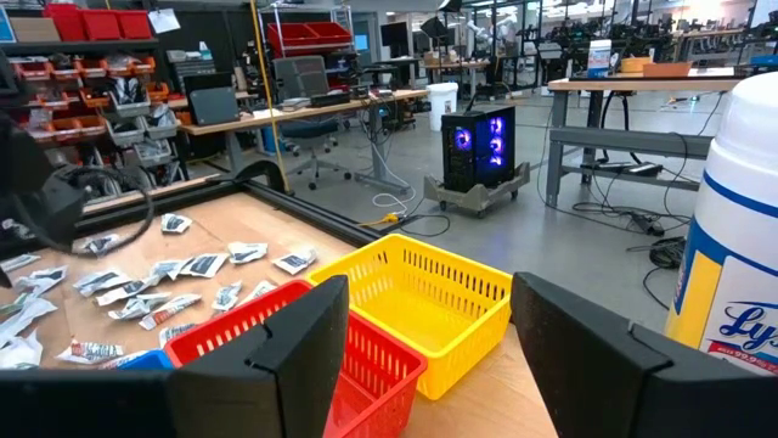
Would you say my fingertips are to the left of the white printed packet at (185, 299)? Nope.
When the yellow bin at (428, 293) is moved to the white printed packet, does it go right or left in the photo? Left.
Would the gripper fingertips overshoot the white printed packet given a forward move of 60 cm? Yep.
